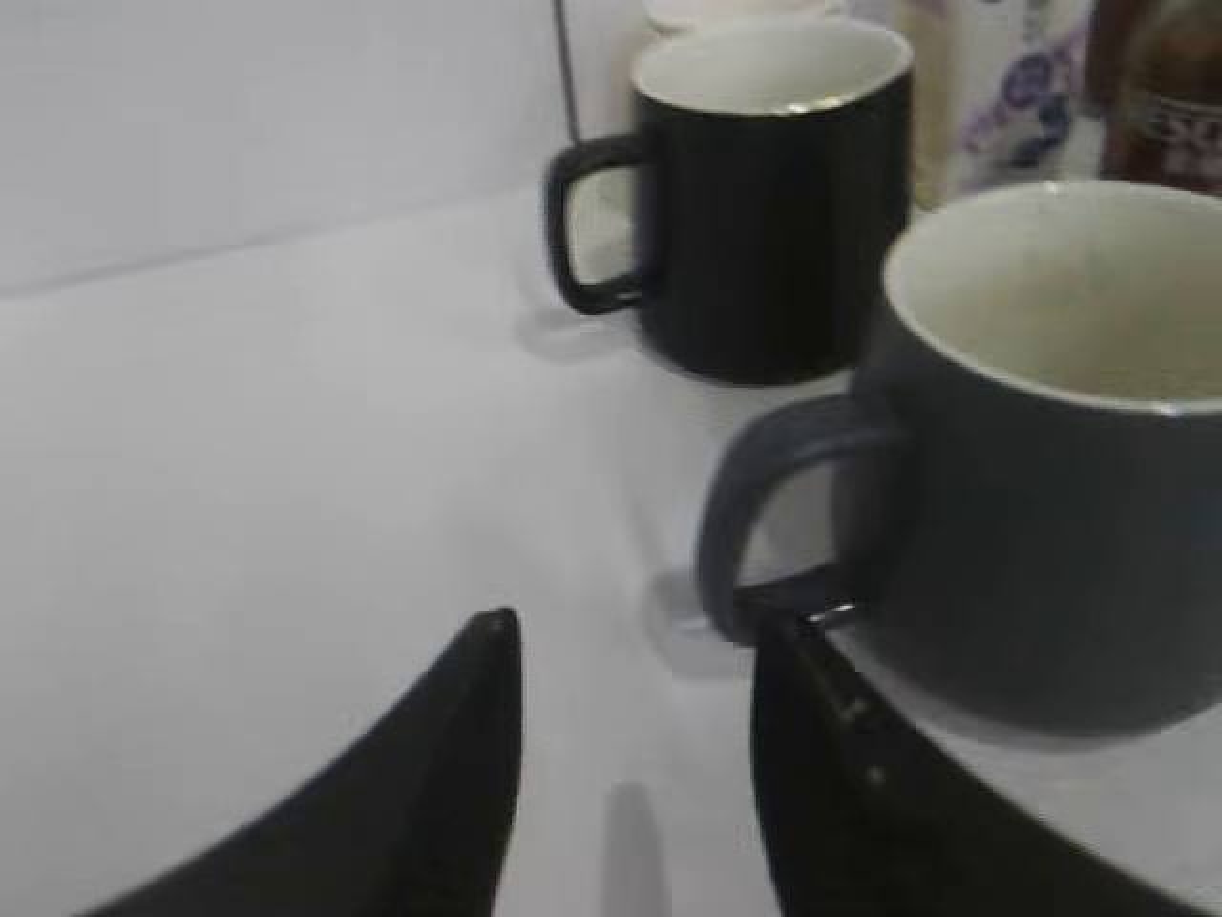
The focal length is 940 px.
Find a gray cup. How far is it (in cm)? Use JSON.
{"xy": [1024, 434], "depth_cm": 15.3}
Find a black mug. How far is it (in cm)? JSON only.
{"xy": [766, 151], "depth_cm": 24.8}
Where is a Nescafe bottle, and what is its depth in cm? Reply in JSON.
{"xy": [1165, 132], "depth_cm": 27.6}
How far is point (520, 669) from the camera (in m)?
0.115
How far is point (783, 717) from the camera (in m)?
0.100
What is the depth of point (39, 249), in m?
0.392
